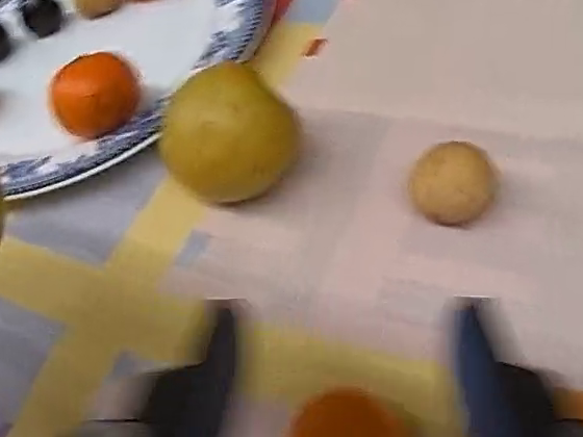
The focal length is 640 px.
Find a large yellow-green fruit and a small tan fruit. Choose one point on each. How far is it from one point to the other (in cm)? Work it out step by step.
Large yellow-green fruit: at (230, 138), depth ≈ 20.9 cm
Small tan fruit: at (455, 181), depth ≈ 20.1 cm
Difference across the image ≈ 7.4 cm
Depth difference = 20.9 - 20.1 = 0.8 cm
Straight-line distance = √(difference across the image² + depth difference²) = √(7.4² + 0.8²) = 7.4 cm
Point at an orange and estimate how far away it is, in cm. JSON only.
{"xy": [91, 92], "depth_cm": 24.8}
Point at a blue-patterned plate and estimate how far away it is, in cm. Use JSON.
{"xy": [212, 17], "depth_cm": 31.9}
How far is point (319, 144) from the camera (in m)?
0.252
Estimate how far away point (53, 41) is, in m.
0.341
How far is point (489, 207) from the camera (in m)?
0.218
